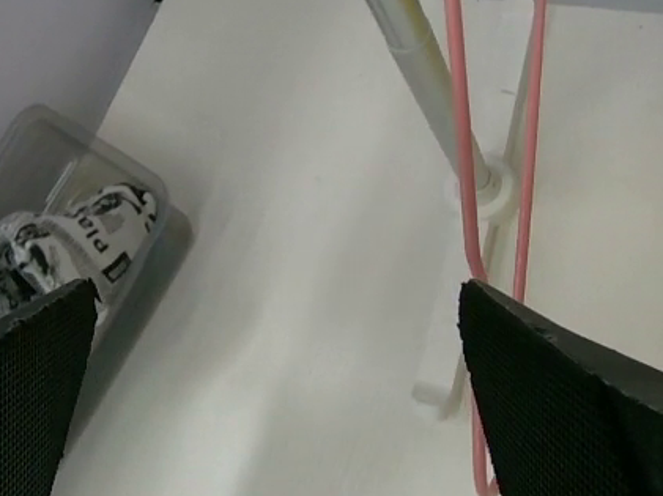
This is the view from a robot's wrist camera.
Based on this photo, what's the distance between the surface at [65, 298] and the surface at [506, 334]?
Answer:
9.1 cm
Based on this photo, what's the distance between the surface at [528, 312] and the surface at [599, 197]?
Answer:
40.2 cm
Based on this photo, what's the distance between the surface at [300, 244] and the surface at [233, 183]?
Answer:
11.3 cm
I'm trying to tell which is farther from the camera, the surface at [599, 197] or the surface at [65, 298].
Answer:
The surface at [599, 197]
